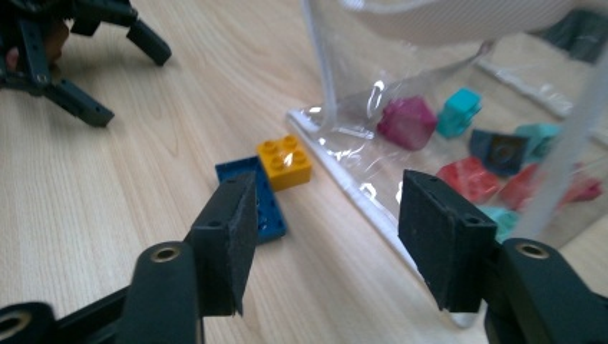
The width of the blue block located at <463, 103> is 25 millimetres.
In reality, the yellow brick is 31 millimetres wide.
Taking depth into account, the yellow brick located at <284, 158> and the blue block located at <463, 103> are 158 millimetres apart.
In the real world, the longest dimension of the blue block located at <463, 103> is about 43 millimetres.
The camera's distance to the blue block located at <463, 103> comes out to 257 millimetres.
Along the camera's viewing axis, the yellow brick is 220 millimetres out.
